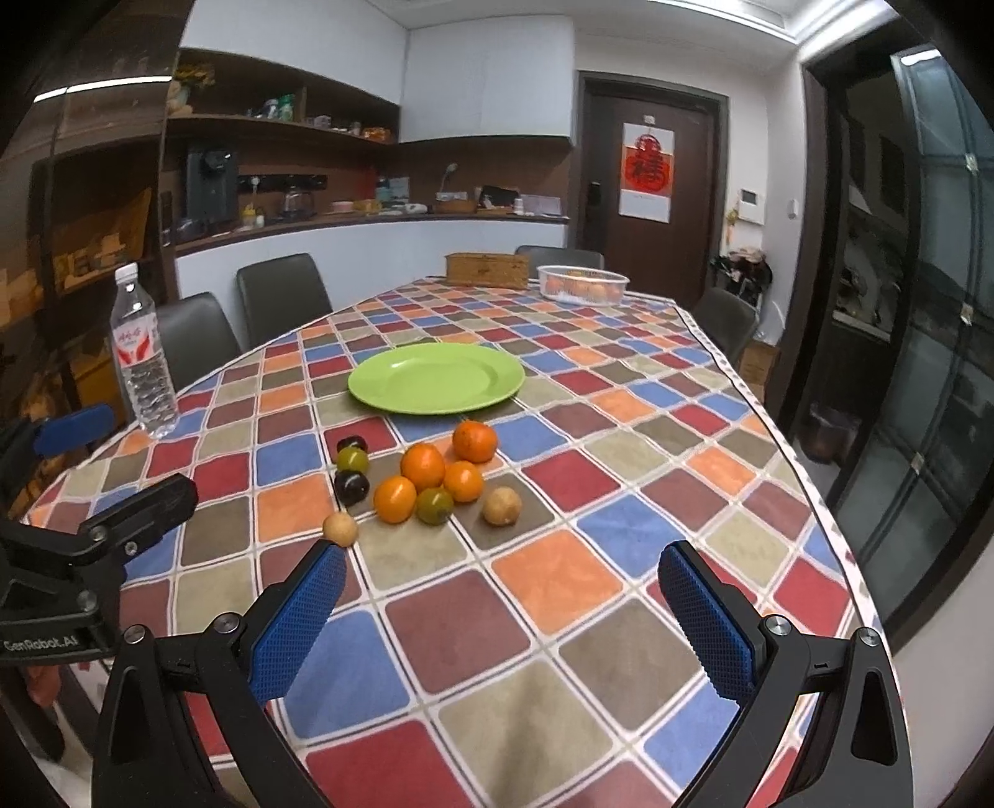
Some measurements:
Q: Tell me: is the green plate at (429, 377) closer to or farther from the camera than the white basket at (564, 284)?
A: closer
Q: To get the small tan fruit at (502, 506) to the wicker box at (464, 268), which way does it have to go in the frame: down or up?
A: up
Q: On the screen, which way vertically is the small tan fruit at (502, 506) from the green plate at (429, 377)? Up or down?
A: down
